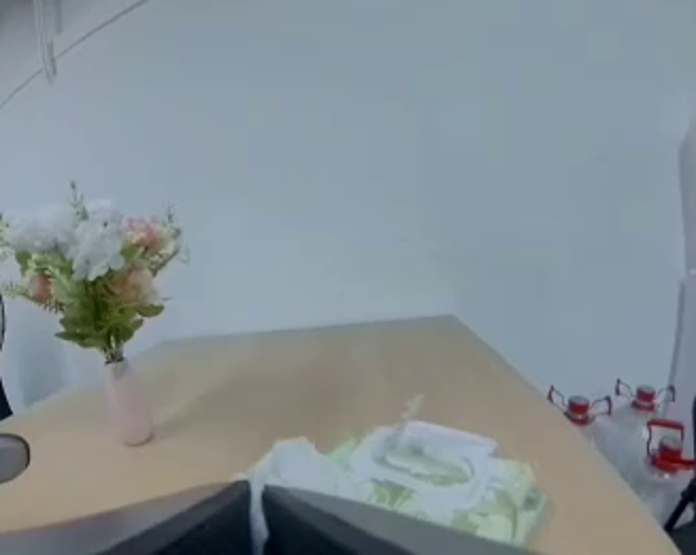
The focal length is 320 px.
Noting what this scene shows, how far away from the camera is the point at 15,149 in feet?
3.330

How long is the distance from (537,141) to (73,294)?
1.144 meters

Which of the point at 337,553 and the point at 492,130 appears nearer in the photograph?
the point at 337,553

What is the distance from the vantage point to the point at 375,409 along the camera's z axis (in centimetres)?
43.4

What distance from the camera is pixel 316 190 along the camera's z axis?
38.21 inches

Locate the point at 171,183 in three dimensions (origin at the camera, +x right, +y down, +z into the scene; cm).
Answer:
(-58.8, -34.4, 99.4)

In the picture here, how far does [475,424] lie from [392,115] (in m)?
0.858

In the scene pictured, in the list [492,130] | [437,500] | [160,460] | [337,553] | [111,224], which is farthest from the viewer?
[492,130]

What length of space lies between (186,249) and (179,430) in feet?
2.529

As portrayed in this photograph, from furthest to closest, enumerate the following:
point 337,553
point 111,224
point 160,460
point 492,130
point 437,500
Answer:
point 492,130
point 160,460
point 111,224
point 437,500
point 337,553

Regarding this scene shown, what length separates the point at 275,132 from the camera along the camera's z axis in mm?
962

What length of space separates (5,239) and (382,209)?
2.896ft

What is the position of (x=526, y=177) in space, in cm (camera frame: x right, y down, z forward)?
(52.4, -29.6, 92.5)

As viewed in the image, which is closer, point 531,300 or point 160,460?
point 160,460

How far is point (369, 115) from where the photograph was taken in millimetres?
943

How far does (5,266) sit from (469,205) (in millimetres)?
2057

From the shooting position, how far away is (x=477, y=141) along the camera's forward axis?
928 mm

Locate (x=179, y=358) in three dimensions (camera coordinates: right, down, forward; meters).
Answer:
(-0.447, 0.212, 0.761)

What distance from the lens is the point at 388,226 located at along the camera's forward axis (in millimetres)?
967

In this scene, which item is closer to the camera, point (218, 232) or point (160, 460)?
point (160, 460)

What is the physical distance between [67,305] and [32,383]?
1763 millimetres

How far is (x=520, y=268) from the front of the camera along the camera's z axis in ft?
3.111

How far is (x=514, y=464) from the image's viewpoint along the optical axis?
0.222 metres
